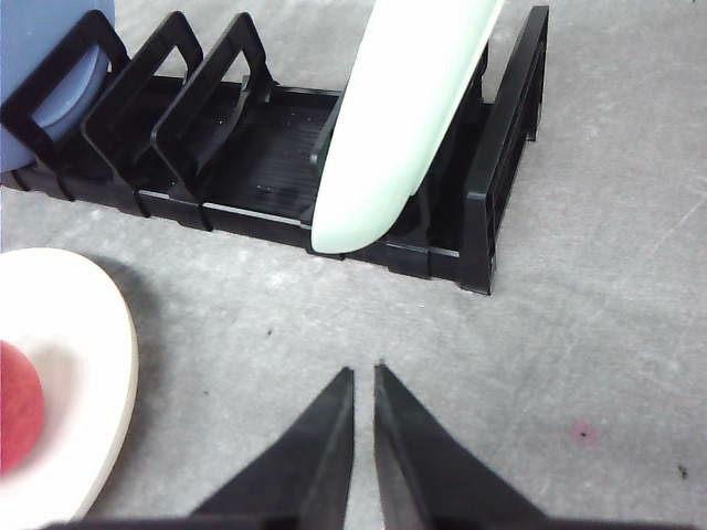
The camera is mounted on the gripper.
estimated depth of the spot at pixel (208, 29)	443 millimetres
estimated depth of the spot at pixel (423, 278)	267 millimetres
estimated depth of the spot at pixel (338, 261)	286 millimetres
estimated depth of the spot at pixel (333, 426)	92 millimetres
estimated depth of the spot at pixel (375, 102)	135 millimetres
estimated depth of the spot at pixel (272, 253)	299 millimetres
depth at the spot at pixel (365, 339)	257 millimetres
